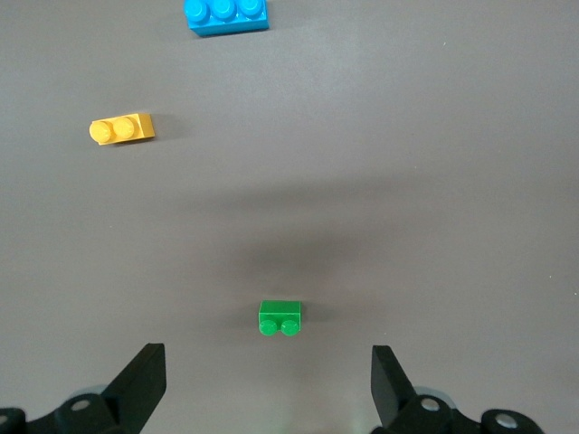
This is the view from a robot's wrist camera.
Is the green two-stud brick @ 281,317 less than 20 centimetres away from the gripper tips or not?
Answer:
No.
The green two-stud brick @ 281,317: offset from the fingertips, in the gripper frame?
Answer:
Left 0.6 centimetres, down 11.1 centimetres, forward 34.3 centimetres.
